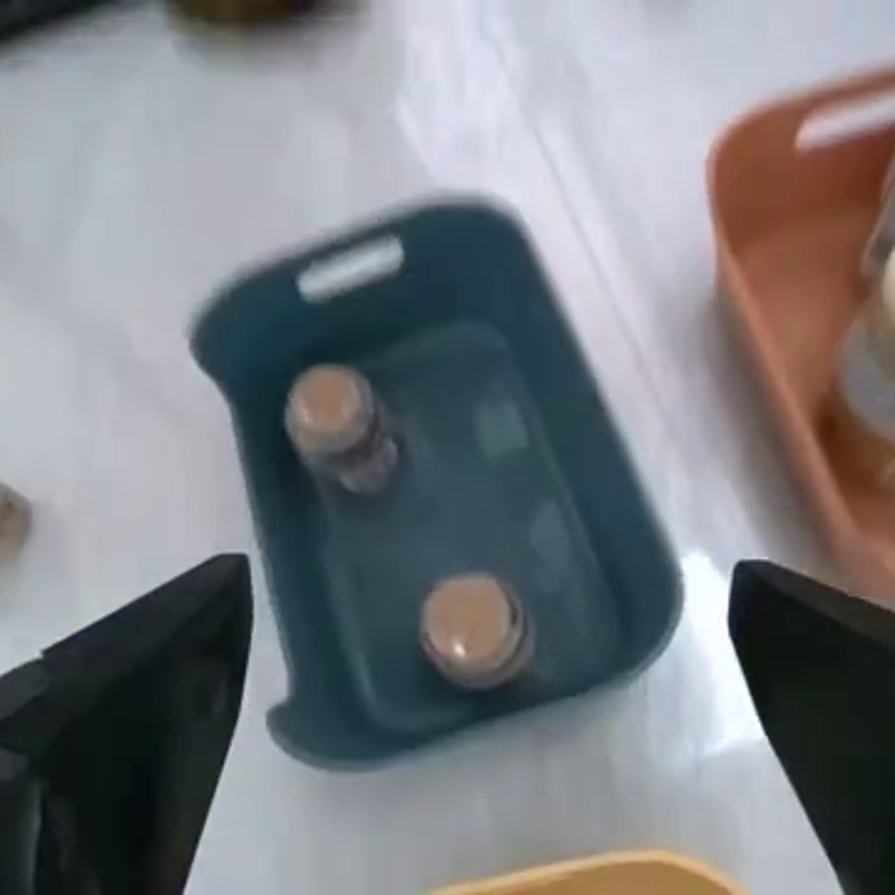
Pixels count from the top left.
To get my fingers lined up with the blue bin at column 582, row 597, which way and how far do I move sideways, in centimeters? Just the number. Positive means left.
-5.7
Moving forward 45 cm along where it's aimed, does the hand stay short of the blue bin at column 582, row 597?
no
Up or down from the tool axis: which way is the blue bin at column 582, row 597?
down
